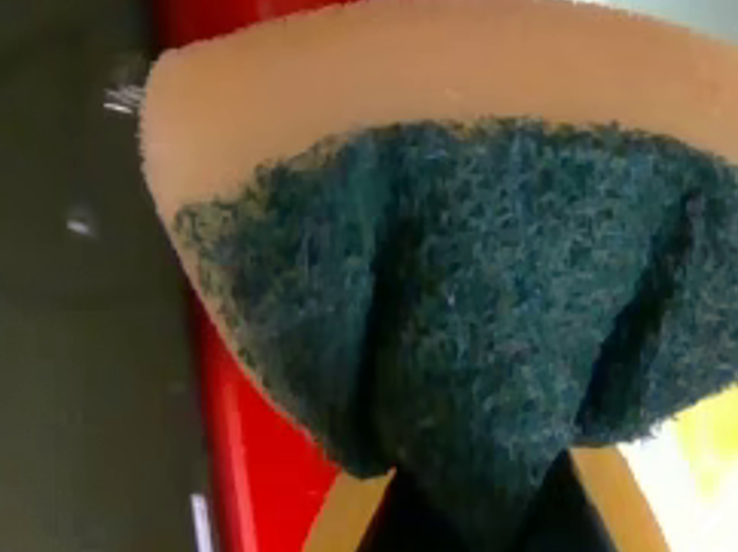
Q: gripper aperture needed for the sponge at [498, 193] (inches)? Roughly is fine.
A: 2 inches
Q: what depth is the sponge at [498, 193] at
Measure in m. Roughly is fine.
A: 0.07 meters
